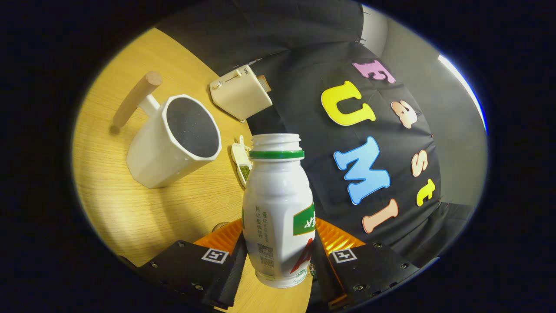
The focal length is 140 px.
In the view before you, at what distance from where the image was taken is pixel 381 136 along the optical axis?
2.121 feet

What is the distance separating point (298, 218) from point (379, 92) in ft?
3.304

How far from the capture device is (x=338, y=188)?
68.4cm

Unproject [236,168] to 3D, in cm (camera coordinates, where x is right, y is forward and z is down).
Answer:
(-11.9, 37.1, 1.9)

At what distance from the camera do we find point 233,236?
0.323 feet

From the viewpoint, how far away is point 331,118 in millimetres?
701

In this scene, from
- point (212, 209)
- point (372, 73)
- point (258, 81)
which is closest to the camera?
point (212, 209)

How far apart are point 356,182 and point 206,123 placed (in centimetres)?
73.5

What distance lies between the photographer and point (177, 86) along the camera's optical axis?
222mm

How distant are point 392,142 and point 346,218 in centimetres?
56.2

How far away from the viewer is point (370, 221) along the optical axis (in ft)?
2.093

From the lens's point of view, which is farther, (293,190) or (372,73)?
(372,73)

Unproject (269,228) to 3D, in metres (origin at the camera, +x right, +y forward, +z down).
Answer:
(-0.008, 0.085, 0.050)

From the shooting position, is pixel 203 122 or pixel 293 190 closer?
pixel 293 190

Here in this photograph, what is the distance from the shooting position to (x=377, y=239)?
61.7 centimetres

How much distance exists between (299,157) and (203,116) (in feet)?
0.393

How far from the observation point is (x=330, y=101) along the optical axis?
703mm
